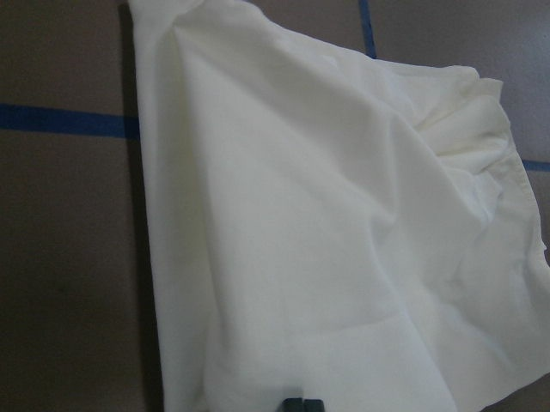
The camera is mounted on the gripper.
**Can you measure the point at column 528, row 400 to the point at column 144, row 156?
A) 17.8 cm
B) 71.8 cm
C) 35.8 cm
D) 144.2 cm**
C)

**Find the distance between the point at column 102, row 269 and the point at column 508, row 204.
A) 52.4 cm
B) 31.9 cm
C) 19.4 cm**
B)

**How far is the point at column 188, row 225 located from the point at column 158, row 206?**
1.5 cm

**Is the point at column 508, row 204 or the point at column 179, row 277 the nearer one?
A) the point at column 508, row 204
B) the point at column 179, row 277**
B)

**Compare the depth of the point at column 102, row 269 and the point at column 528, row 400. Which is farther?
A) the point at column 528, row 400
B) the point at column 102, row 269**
A)

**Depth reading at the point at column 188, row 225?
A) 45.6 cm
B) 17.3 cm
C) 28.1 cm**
B)

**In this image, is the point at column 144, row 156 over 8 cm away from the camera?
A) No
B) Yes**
B)

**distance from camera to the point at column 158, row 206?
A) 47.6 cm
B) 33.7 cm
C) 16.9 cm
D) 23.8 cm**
C)

